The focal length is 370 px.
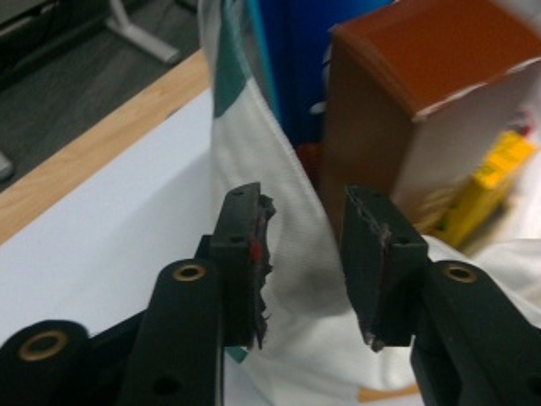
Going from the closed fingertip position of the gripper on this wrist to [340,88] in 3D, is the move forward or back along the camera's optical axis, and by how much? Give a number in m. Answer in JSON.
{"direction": "forward", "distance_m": 0.028}

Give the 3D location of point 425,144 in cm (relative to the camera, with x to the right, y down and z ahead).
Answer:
(5.4, -2.0, 12.7)

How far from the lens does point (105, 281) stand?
0.943ft

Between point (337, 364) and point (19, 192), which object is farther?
point (19, 192)

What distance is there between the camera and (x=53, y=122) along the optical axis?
1.336m

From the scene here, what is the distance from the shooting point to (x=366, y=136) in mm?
143

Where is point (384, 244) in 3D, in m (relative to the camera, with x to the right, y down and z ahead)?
(0.024, 0.009, 0.078)

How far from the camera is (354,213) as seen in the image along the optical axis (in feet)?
0.320

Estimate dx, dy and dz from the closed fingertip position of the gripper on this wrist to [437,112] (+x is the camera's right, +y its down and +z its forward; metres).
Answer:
(0.043, -0.035, 0.003)

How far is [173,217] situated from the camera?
12.40 inches

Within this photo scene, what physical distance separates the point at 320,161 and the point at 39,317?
0.244 m

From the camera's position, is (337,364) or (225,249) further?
(337,364)

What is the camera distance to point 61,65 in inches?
60.43

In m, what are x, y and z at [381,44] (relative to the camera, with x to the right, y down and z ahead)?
(0.037, -0.053, 0.123)

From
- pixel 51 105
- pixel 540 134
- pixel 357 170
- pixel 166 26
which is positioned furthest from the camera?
pixel 166 26

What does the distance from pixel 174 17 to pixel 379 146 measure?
1.790 metres

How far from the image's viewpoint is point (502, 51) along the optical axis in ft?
0.408

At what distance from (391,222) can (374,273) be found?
12 mm

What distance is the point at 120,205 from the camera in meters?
0.327

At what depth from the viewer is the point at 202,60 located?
467 mm

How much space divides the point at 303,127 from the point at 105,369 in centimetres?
16.0

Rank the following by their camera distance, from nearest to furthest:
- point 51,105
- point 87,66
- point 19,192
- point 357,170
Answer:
point 357,170
point 19,192
point 51,105
point 87,66

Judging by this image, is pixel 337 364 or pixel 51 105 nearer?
pixel 337 364

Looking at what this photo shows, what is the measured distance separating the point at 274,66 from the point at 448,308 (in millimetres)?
124

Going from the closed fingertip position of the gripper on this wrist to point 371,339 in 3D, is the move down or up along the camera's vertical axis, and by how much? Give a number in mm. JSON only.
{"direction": "down", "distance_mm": 25}

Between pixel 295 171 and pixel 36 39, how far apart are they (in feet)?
6.635

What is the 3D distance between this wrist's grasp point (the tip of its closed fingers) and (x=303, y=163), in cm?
11.1
